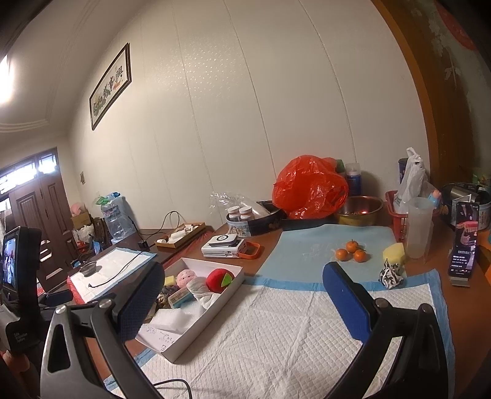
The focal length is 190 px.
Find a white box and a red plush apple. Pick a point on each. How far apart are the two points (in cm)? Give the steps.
White box: at (212, 313), depth: about 35.7 cm
Red plush apple: at (218, 280), depth: about 41.8 cm
Gap across the image: about 5.8 cm
Depth gap = 41.8 - 35.7 = 6.1 cm
Straight-line distance = sqrt(gap across the image^2 + depth gap^2) = sqrt(5.8^2 + 6.1^2) = 8.4 cm
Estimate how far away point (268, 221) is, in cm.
72.7
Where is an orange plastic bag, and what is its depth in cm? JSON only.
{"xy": [310, 187], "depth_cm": 62.2}
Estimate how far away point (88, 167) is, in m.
2.002
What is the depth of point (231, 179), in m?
1.019
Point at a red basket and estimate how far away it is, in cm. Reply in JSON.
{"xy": [396, 219], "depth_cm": 39.7}
